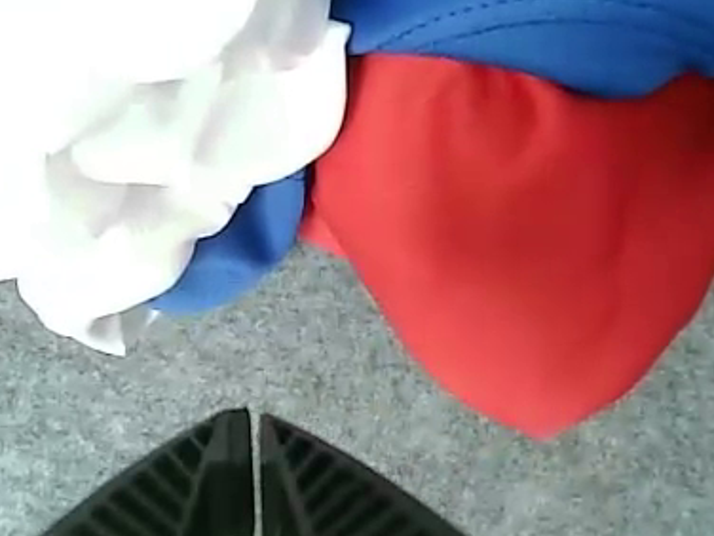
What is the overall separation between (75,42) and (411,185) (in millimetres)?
74

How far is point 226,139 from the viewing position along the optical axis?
0.168 meters

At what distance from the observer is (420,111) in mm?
175

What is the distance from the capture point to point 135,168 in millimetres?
159

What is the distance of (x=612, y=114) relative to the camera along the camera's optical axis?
0.559 feet

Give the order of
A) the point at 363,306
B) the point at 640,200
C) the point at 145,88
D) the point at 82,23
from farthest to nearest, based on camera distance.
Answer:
the point at 363,306 > the point at 640,200 > the point at 145,88 > the point at 82,23

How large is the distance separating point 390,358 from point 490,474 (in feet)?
0.142

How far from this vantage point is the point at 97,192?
162mm

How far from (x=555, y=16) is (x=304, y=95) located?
49 millimetres

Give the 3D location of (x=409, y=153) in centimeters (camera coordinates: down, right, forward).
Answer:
(-2.4, 1.1, 17.7)

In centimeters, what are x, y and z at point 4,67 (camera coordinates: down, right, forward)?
(-3.3, -5.8, 14.0)

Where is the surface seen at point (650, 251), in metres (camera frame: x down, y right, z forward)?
(-0.003, 0.059, 0.176)

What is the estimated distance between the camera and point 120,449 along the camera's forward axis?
0.847ft

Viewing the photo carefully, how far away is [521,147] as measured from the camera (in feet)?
0.549

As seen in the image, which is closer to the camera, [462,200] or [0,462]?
[462,200]

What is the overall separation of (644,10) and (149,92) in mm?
88

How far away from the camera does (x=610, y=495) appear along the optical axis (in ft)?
0.785

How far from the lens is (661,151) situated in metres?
0.177

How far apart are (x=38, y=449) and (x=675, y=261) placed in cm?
19.2

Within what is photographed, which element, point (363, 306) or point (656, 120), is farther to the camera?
point (363, 306)

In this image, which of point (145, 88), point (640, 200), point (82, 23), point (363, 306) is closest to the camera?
point (82, 23)

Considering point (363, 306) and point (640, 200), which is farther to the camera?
point (363, 306)

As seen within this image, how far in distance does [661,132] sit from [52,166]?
0.389ft
